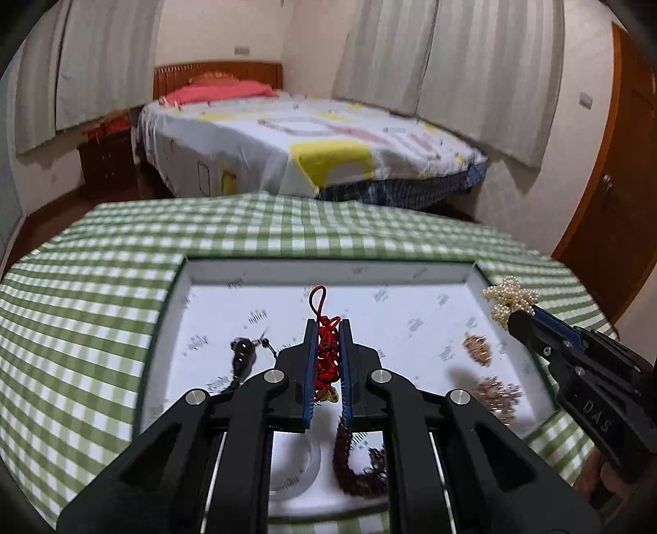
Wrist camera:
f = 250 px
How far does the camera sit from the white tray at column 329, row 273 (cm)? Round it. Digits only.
25
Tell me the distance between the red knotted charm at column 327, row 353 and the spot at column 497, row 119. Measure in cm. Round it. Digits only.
166
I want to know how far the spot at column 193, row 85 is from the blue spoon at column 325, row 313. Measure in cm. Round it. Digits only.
Not in frame
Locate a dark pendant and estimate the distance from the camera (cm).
column 243, row 354, 17 centimetres
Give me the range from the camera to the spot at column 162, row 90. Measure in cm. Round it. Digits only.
140
